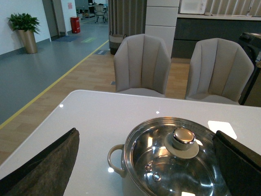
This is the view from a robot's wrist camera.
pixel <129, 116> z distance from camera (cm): 70.0
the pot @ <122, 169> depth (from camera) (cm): 33.8
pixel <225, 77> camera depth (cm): 134.4
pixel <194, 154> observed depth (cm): 30.9
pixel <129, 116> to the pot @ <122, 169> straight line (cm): 37.1
